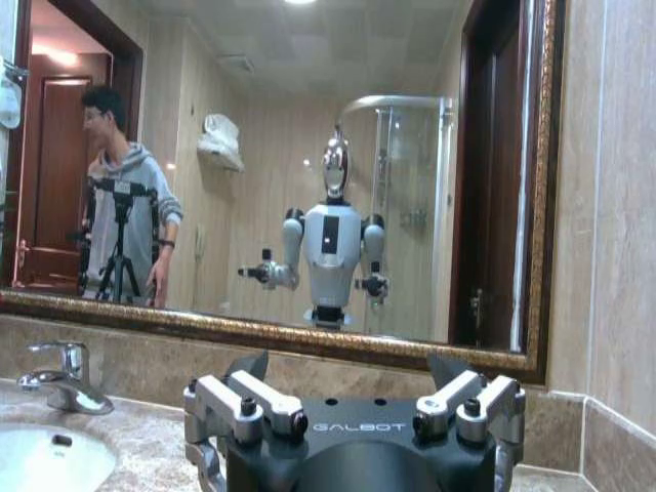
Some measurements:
which is nearer, point (316, 26) or point (485, 198)
Reply in plain English.
The nearer one is point (485, 198).
Given point (302, 366) and point (201, 280), return the one farther from the camera. Reply in plain English.
point (201, 280)
which is deeper point (137, 120) or point (628, 432)
Reply in plain English.
That would be point (137, 120).
How far is point (638, 359) from me, looking through this camera? In feet, please. Reply in plain English.
It's about 1.9ft away.
Estimate how far point (628, 432) lies from point (485, 198) in the physical scene. In feet, please. Reply in plain English.
approx 3.7ft
If I drew a straight line from point (302, 366) to point (638, 359), how long would it be? In feet, please. Reply in plain English.
It comes to 2.1ft.
Determine the distance from point (201, 280) to point (316, 26). In feet, please. Reply in plain English.
That's roughly 5.2ft.
